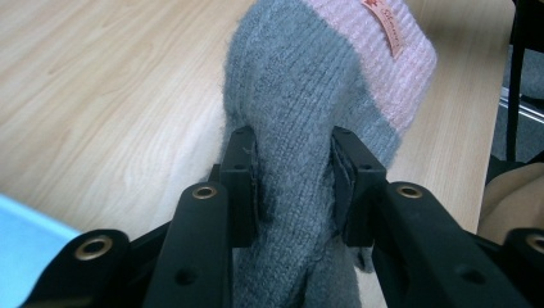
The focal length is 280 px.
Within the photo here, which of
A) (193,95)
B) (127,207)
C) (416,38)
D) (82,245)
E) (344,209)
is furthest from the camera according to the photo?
(193,95)

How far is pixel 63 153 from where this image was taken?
0.24 m

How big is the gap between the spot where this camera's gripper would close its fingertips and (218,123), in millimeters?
164

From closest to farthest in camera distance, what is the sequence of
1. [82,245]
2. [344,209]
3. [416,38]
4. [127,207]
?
[82,245] → [344,209] → [416,38] → [127,207]

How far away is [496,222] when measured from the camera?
25.1cm

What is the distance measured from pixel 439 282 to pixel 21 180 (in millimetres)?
300

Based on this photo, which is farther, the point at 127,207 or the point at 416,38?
the point at 127,207

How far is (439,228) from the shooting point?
0.202 feet

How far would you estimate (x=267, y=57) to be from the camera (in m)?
0.10

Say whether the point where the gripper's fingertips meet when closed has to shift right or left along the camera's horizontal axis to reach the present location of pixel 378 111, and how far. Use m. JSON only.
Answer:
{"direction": "right", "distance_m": 0.042}

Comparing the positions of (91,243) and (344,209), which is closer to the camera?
(91,243)

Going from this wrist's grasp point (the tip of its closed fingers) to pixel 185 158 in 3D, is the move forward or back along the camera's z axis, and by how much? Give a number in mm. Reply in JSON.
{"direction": "forward", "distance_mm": 136}

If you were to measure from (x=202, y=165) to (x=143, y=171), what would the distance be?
5.0 centimetres

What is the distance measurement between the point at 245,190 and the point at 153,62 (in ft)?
0.85

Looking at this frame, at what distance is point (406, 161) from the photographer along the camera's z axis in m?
0.25

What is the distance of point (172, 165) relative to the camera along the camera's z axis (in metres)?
0.24

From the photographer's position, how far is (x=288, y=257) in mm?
89

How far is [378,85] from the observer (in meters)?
0.12

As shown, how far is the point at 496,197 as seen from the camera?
0.28 meters

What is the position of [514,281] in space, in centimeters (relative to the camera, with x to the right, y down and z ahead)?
(5.5, 2.9, 6.2)

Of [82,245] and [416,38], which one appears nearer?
[82,245]

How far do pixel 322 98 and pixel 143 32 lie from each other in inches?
11.21

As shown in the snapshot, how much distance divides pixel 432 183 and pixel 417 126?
2.26 inches

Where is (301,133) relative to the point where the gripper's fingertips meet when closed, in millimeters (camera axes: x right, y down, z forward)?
(5, -2, -13)

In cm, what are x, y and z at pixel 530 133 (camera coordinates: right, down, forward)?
(83.4, -6.5, 89.3)

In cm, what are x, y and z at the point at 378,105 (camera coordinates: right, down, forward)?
(4.7, -2.1, 12.2)

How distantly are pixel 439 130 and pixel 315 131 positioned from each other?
8.95 inches
